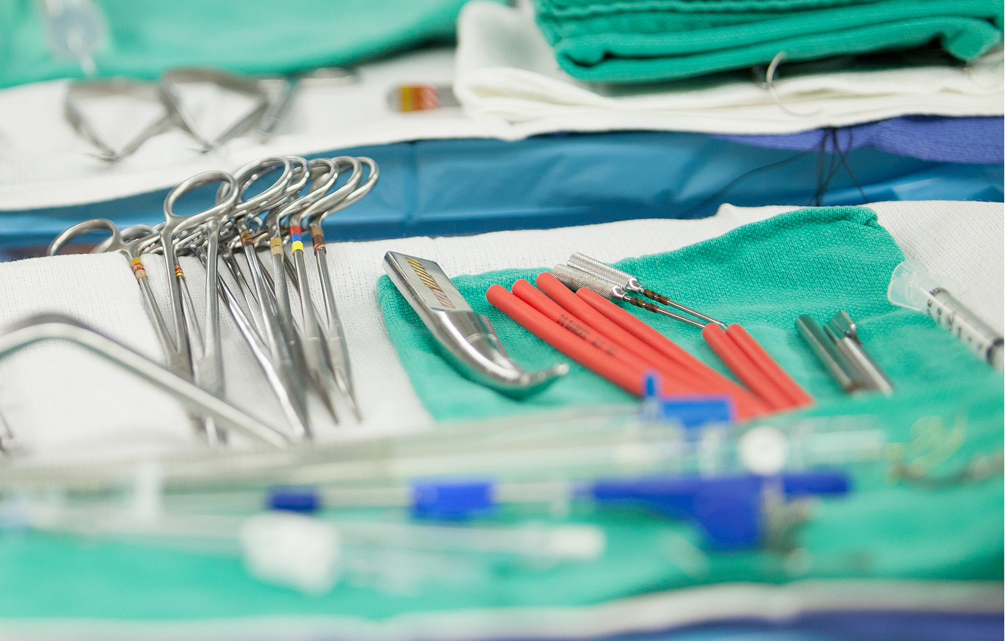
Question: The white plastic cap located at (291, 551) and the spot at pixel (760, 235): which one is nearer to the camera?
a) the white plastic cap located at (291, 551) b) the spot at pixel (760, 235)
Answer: a

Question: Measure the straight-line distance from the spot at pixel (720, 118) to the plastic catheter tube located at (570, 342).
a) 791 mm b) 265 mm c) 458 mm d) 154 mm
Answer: b

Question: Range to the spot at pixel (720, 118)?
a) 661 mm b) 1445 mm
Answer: a

